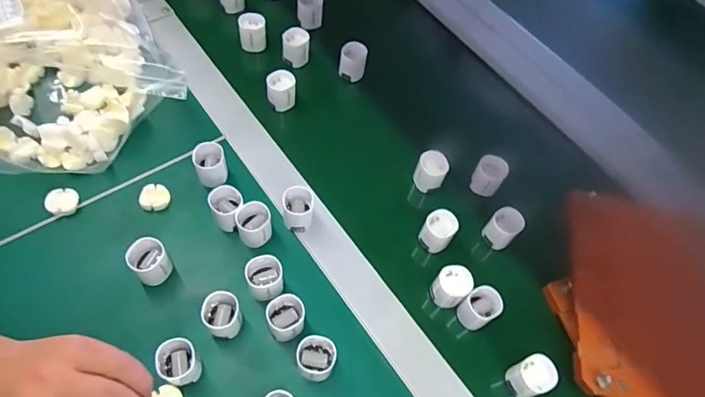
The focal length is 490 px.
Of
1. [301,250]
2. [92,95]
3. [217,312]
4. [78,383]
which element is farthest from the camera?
[92,95]

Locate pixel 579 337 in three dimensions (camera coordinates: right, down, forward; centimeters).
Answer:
(19.8, 12.2, 42.6)

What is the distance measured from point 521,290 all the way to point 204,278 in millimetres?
308

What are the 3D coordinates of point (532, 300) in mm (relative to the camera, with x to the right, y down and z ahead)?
(176, 100, 477)

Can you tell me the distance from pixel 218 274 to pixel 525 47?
0.60 meters

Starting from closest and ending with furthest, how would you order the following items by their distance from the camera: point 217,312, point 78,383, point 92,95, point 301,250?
point 78,383
point 217,312
point 301,250
point 92,95

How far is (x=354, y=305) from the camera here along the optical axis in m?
0.46

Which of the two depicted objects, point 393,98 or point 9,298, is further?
point 393,98

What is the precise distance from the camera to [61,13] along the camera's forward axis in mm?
522

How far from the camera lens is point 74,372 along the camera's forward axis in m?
0.32

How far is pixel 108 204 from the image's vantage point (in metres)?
0.47

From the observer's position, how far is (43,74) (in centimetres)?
52.5

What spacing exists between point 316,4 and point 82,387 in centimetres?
48.8

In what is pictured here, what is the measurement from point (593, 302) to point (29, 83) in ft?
1.98

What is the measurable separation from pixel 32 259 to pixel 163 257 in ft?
0.44

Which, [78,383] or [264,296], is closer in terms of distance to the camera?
[78,383]

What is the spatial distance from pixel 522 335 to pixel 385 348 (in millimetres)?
137

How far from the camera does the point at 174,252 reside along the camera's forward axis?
1.494 ft

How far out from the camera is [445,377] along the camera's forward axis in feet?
1.39

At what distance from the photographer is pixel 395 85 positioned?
0.60 m

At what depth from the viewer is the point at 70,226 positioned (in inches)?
18.05

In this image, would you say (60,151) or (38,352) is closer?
(38,352)

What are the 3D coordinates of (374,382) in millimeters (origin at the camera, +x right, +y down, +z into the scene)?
(18, 150, 398)
